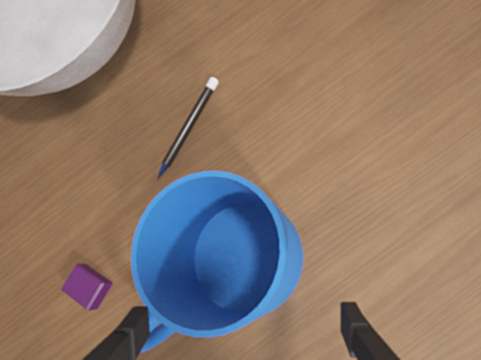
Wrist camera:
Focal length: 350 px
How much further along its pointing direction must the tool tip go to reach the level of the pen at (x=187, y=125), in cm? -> 16.5 centimeters
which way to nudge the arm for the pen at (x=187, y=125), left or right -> Left
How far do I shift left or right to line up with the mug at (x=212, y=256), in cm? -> 3.1 centimeters left
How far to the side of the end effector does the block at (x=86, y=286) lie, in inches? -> 5.0 inches left
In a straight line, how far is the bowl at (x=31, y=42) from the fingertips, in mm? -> 371 millimeters
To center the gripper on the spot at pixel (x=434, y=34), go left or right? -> Right
